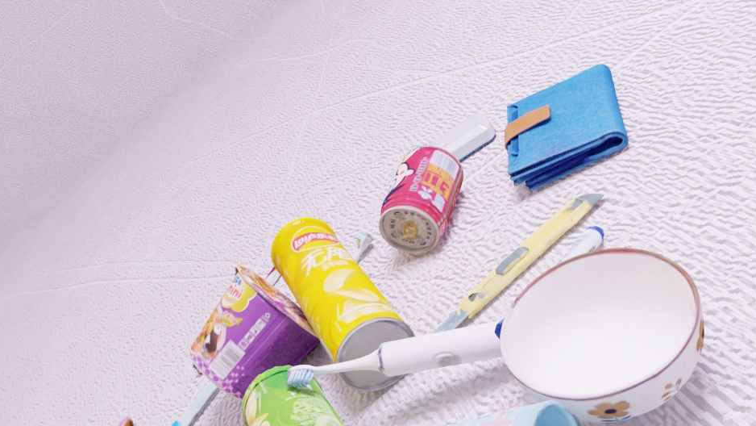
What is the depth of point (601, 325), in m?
0.411
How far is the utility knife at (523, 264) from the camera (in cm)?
60.5
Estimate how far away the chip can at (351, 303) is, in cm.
67.4
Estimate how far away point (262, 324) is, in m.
0.664
